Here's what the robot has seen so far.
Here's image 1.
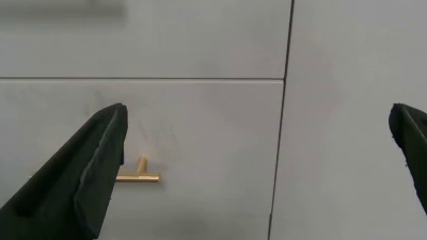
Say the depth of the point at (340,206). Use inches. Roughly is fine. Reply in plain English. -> The depth of the point at (340,206) is 19 inches.
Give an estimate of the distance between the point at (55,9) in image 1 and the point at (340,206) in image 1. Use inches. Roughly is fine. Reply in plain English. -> The direct distance between the point at (55,9) in image 1 and the point at (340,206) in image 1 works out to 17 inches.
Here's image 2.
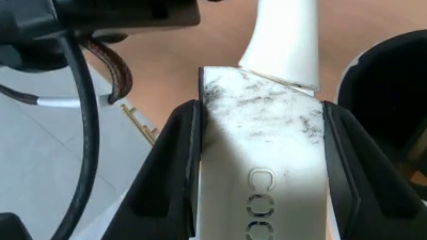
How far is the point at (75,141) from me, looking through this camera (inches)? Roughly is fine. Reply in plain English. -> From where the picture was taken, the point at (75,141) is about 46 inches away.
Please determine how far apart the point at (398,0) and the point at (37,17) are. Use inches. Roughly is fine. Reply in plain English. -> The direct distance between the point at (398,0) and the point at (37,17) works out to 25 inches.
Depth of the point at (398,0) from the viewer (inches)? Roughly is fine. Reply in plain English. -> The depth of the point at (398,0) is 23 inches.
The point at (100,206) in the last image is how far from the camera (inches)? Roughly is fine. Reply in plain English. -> The scene depth at the point at (100,206) in the last image is 54 inches.
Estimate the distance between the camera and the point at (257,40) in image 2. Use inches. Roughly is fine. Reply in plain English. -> The z-distance from the camera to the point at (257,40) in image 2 is 5 inches.
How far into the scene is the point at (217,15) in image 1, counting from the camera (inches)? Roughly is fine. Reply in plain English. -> As far as I can tell, the point at (217,15) in image 1 is 11 inches from the camera.
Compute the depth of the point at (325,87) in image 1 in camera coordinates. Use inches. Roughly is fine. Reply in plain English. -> As far as I can tell, the point at (325,87) in image 1 is 13 inches from the camera.
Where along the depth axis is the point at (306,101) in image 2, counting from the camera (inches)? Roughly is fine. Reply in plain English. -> The point at (306,101) in image 2 sits 5 inches from the camera.
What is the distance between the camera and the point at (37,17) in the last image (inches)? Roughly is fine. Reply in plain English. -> The point at (37,17) in the last image has a depth from the camera of 5 inches.
